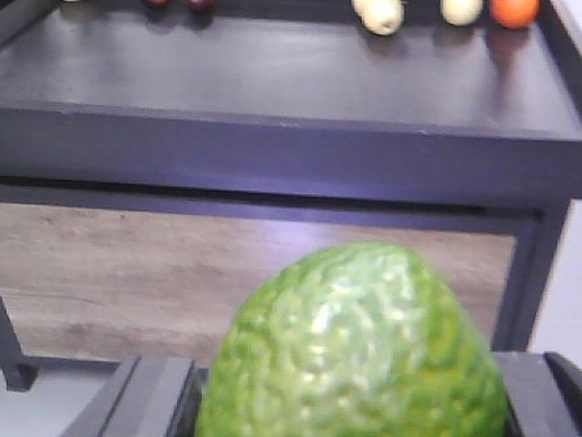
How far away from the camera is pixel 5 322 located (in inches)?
52.91

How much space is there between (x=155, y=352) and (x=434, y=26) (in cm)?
90.1

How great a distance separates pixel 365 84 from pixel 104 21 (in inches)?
23.89

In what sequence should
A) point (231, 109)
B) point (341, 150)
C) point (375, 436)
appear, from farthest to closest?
point (231, 109)
point (341, 150)
point (375, 436)

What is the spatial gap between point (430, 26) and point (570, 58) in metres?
0.342

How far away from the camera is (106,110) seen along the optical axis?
936 mm

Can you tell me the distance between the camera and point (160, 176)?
3.263ft

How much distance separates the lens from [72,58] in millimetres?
1255

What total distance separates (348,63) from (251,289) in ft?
1.520

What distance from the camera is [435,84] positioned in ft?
3.791

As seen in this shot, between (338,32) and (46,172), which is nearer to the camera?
(46,172)

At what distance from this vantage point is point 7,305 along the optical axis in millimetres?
1315

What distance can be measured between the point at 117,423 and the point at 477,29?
141.7cm

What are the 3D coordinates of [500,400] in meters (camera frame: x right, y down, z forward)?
(0.031, 0.027, 0.094)

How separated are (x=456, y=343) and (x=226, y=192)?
101.2 cm

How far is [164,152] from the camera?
3.146 ft

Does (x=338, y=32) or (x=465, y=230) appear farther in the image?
(x=338, y=32)

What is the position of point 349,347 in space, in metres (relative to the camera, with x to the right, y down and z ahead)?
(0.008, 0.019, 0.093)

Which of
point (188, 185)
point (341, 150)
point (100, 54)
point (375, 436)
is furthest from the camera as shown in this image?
point (100, 54)

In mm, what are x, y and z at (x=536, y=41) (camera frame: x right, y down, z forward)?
(508, -366, 1316)

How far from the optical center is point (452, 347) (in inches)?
3.72

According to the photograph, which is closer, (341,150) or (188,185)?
(341,150)

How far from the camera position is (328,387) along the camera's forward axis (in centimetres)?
9.0
